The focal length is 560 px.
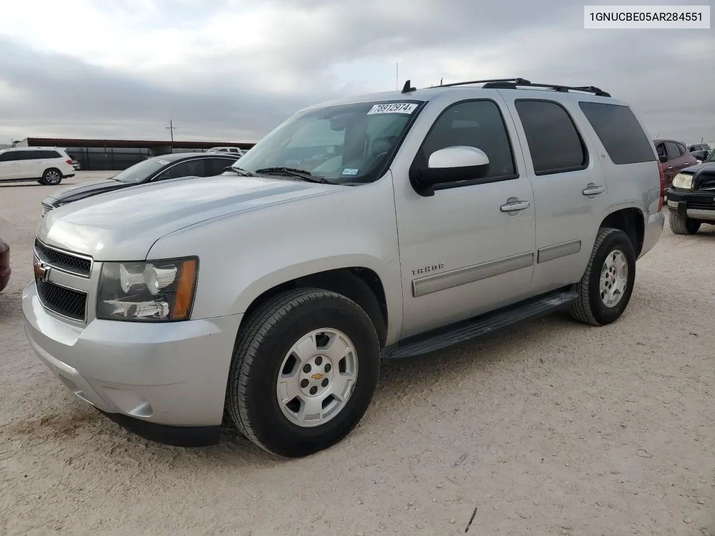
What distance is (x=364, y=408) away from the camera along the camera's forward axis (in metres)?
2.93

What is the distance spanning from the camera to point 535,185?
3750 mm

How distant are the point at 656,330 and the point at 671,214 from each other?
627 centimetres

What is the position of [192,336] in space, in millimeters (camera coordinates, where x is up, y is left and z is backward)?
(-284, 682, -2311)

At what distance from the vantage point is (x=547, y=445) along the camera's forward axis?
2.85m

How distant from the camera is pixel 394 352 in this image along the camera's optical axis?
10.5ft

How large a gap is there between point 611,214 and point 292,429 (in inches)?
131

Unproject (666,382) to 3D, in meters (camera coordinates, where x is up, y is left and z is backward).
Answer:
(-0.74, -1.99, -3.60)

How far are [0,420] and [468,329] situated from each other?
110 inches

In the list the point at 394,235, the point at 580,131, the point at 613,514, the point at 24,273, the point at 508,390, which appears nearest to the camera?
the point at 613,514

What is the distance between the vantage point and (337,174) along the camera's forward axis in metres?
3.12

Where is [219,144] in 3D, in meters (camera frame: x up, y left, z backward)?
(11.25, 12.57, -50.66)

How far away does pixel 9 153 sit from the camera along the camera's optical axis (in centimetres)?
2166

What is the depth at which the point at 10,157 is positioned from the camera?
71.1 ft

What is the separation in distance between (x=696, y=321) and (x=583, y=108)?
211 centimetres

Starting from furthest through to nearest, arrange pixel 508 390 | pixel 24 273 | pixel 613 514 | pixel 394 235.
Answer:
1. pixel 24 273
2. pixel 508 390
3. pixel 394 235
4. pixel 613 514

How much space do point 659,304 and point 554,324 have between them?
1340 millimetres

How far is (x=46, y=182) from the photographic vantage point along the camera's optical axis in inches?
894

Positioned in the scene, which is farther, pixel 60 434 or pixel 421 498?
pixel 60 434

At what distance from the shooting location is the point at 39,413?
3260mm

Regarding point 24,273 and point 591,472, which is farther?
point 24,273

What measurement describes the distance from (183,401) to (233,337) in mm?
342
